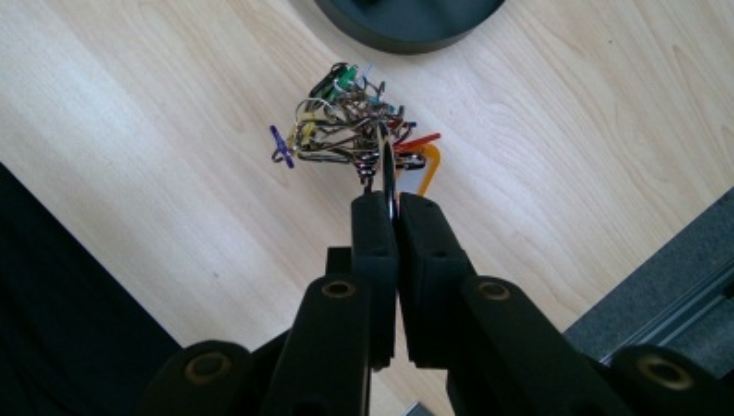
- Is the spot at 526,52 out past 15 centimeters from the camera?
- yes
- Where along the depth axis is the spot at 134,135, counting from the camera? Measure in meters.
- 0.269 meters
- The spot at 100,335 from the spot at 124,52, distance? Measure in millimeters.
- 204 millimeters
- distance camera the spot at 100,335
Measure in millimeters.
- 292 millimeters
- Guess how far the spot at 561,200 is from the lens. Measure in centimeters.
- 31.2 centimeters
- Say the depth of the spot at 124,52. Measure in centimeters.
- 26.3 centimeters
